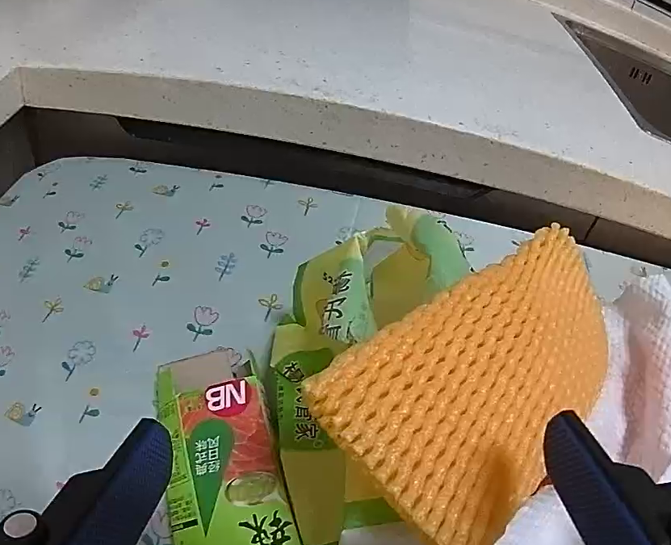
Does point [182, 201] appear closer to the camera than point [412, 463] in this picture? Reply YES or NO.
=> NO
Does the green wrapper at [337, 311] appear closer to the camera than the flower-print cloth at [14, 319] in this picture? Reply YES or NO.
=> YES
Does point [372, 48] appear closer to the camera than point [171, 544] in this picture? Reply YES or NO.
=> NO
Does point [463, 136] appear closer to the camera than point [618, 320] in this picture? Reply YES or NO.
=> NO
Now find how far the flower-print cloth at [14, 319] is from the green wrapper at [337, 311]. Report lengths in inches. Just the number.
=> 8.2
Compute the depth of point [204, 394] in camera coordinates. Report lengths in inches. Just the number.
=> 8.6
